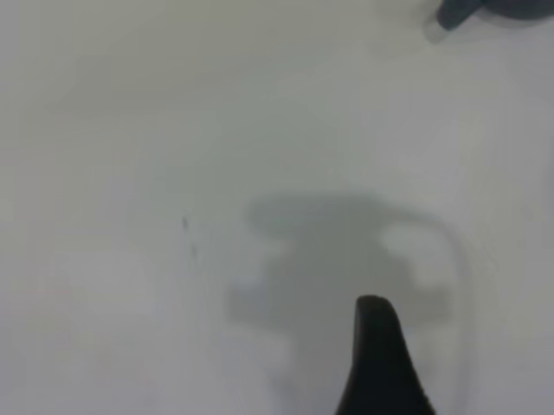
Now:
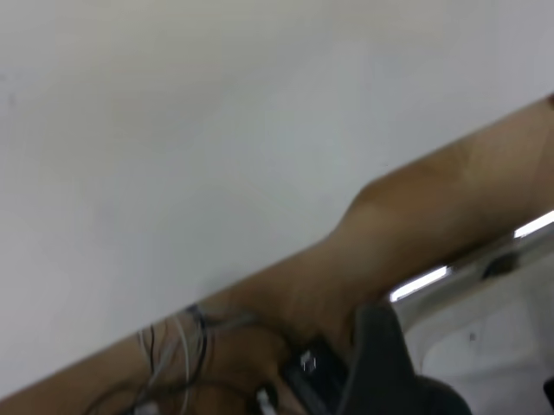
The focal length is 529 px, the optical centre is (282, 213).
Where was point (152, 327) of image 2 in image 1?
out of view
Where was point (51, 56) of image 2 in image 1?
[235, 198]
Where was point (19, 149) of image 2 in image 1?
[191, 290]
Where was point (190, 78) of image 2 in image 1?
[380, 241]
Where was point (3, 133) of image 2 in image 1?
[177, 271]
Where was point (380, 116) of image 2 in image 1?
out of view
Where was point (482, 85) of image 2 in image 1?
out of view
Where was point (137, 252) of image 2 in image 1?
out of view
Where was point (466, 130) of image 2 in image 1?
out of view
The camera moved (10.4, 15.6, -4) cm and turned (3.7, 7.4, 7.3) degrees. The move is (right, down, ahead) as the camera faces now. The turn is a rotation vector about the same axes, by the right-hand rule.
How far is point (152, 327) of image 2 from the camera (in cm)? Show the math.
Same point in image 1: out of view, so can't triangulate
Estimated depth ≈ 44.5 cm
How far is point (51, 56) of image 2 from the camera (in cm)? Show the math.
Same point in image 1: (235, 198)
Lens distortion: small
Without the rotation = (235, 198) rotated by (-3.7, -7.4, -7.3) degrees = (166, 243)
Shift in y = 243 - 56 = 187 px
Pixels from centre = 243 - 213 = 30 px
Depth = (focal length · move down - pixels from centre · move ahead) / shift = (529 · 15.6 - 30 · (-4)) / 187 = (8252.4 - (-120)) / 187 = 8372.4 / 187 = 44.8 cm
